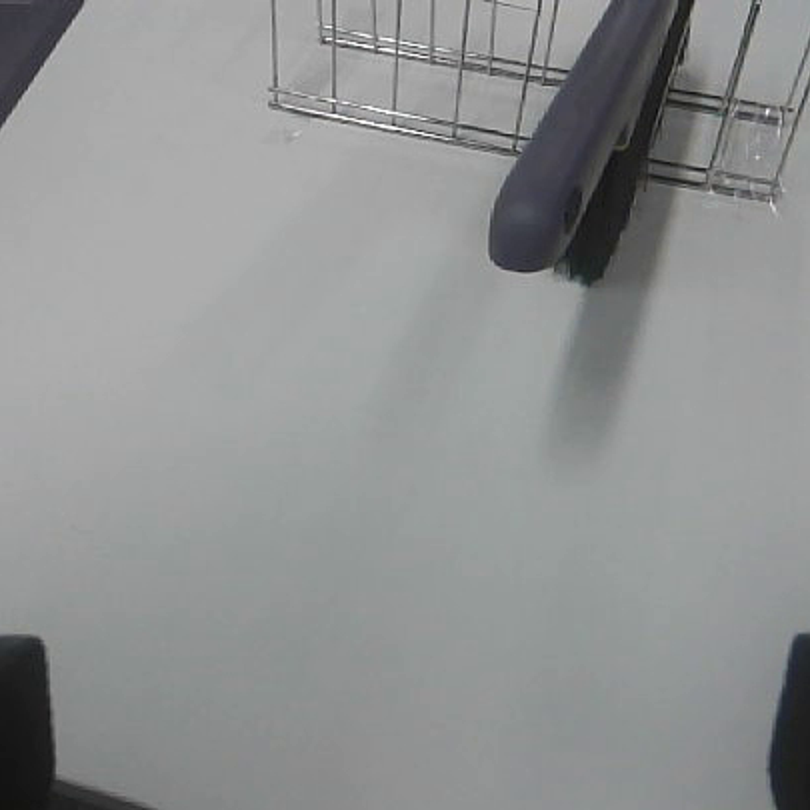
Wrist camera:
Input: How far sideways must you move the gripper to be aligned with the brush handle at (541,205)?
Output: Right 5.0cm.
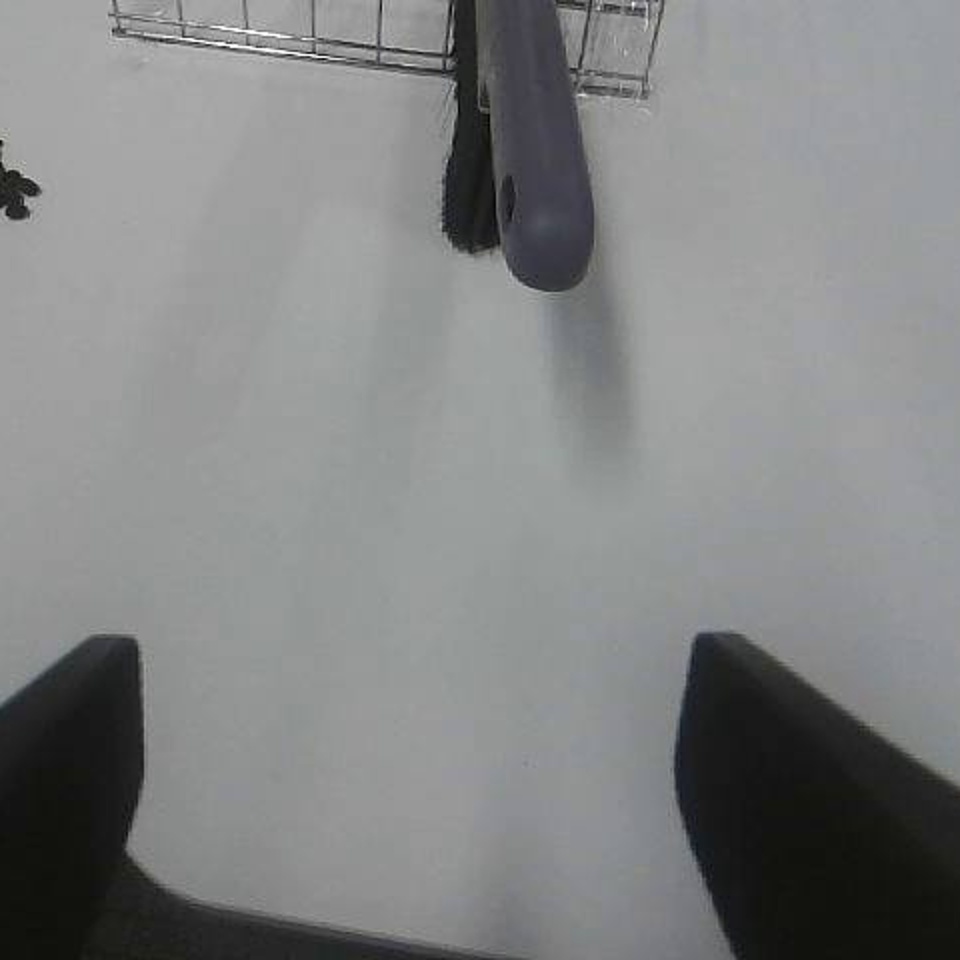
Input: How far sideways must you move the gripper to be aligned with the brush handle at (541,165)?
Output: Right 4.4cm.
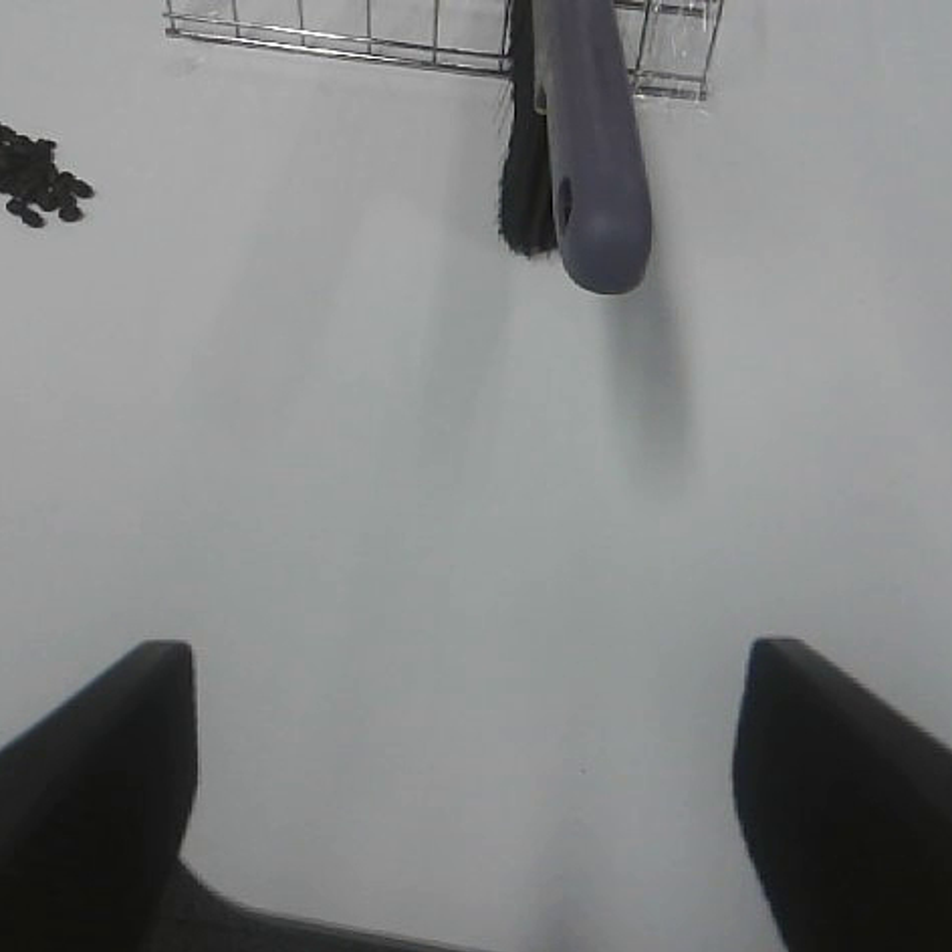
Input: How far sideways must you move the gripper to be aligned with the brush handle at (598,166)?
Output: Right 4.4cm.
